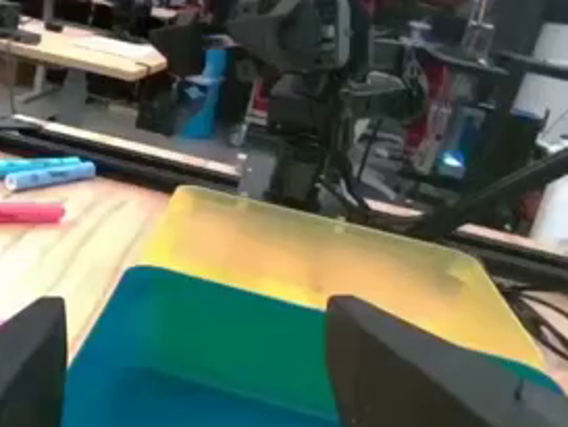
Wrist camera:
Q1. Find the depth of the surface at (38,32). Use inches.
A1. approx. 85 inches

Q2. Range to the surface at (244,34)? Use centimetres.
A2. approx. 54 centimetres

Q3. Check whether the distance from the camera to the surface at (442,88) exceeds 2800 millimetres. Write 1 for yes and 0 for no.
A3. 1

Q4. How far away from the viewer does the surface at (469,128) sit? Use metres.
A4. approx. 3.81 metres

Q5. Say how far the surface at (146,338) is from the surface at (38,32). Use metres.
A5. approx. 2.01 metres

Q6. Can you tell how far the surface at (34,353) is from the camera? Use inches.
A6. approx. 3 inches

